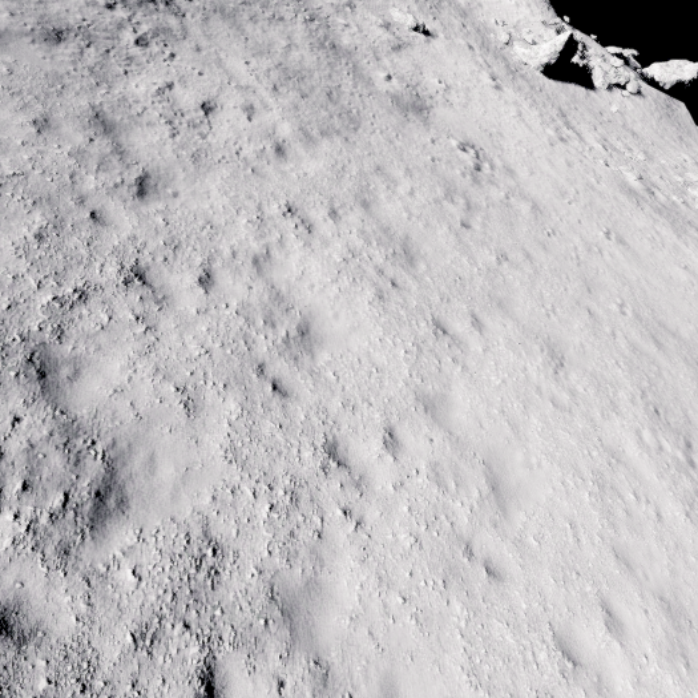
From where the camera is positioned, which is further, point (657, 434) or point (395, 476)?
point (657, 434)

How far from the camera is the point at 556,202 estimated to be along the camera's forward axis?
16.2 metres

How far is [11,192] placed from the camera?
6237 mm

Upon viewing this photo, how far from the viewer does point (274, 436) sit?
6096 mm

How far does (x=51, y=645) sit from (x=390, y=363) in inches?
242

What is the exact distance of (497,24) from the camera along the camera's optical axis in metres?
30.4

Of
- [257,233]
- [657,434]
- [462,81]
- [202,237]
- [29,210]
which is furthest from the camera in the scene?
[462,81]

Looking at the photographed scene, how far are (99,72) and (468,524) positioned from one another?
11.7 metres

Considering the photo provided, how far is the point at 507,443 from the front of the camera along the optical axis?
7.99m

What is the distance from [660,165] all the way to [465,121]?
14583mm

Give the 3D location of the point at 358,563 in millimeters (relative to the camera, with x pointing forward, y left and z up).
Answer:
(5550, -111, -2853)

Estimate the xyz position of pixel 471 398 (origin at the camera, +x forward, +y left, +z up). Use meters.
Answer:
(8.34, -2.33, -0.97)

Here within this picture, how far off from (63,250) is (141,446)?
3344 millimetres

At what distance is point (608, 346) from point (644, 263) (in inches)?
240

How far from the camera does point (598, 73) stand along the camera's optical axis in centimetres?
3159

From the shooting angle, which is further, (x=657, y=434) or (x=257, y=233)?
(x=657, y=434)

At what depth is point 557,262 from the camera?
1314 centimetres

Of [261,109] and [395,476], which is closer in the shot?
[395,476]

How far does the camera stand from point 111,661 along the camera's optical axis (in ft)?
12.4

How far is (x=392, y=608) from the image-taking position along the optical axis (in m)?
5.38

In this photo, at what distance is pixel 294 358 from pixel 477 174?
36.7 feet

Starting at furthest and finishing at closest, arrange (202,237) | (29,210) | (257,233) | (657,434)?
1. (657,434)
2. (257,233)
3. (202,237)
4. (29,210)

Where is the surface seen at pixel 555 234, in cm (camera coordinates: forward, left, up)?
(1430, -653, 361)
